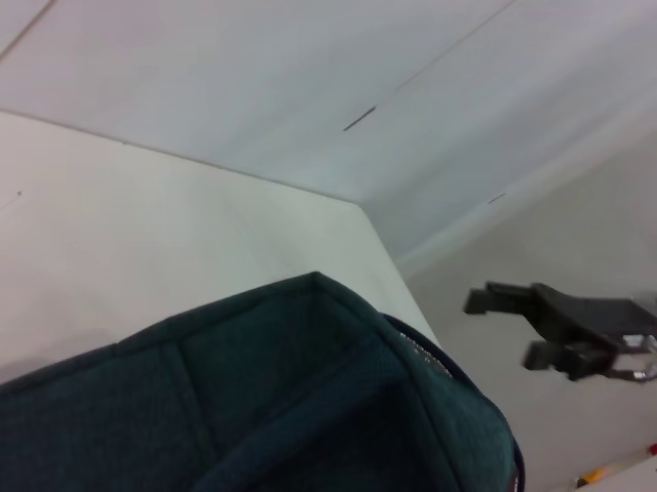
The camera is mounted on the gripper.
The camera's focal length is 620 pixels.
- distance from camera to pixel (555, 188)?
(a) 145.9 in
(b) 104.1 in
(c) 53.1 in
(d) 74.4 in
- c
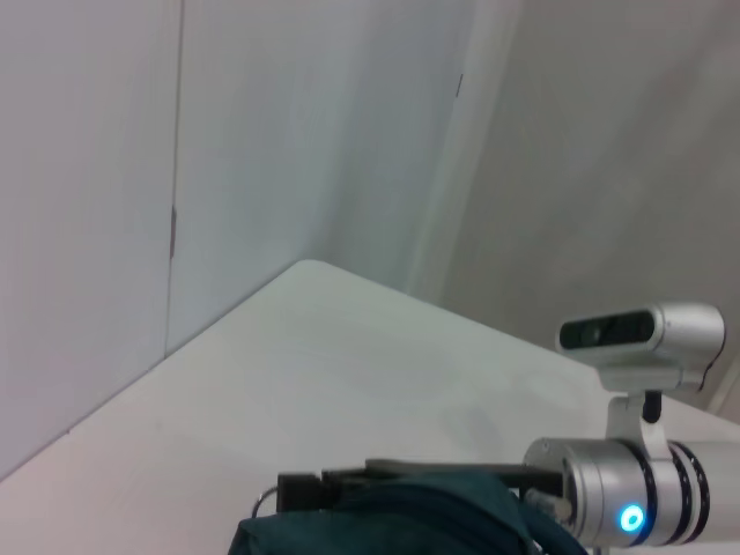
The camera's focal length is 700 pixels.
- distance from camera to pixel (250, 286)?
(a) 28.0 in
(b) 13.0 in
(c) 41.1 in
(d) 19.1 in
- a
